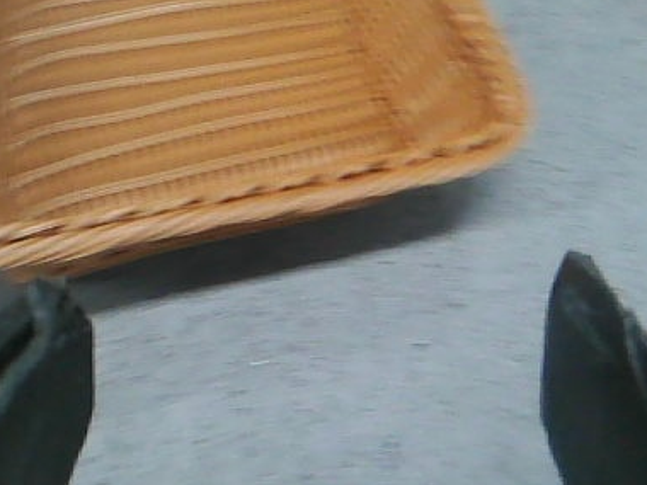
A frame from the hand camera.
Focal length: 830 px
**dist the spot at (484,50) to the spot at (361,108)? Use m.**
0.072 meters

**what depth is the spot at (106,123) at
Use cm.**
37.8 centimeters

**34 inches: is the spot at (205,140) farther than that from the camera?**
no

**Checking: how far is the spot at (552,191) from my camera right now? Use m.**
0.378 meters

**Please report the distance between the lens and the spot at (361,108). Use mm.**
387 millimeters

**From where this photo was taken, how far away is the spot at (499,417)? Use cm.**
31.8 centimeters

